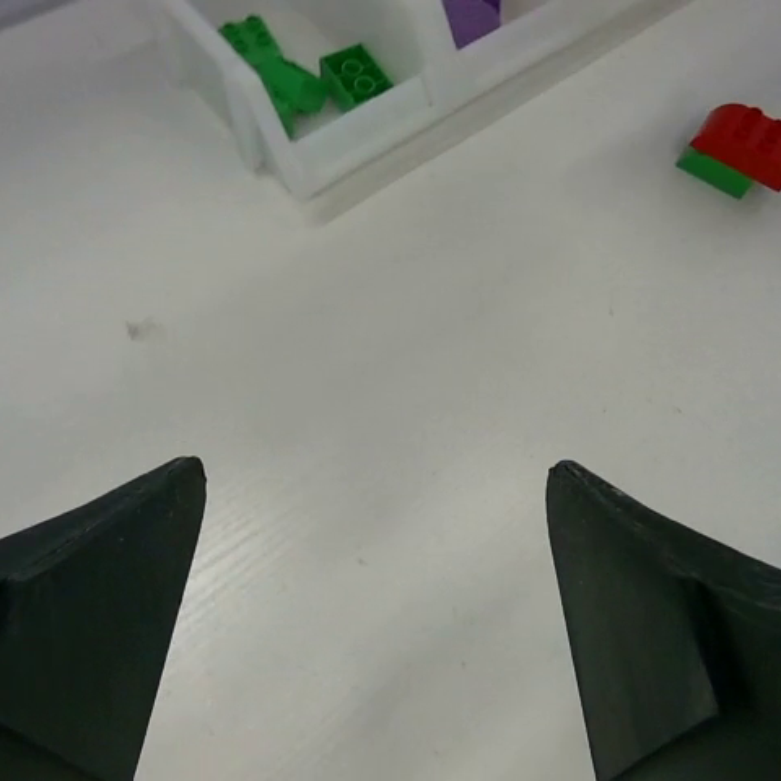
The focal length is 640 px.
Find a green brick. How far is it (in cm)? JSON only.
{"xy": [249, 36], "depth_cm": 40.9}
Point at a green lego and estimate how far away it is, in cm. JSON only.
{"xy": [355, 80], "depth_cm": 39.9}
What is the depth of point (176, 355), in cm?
34.7
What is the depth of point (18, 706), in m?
0.08
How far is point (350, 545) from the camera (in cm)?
31.5
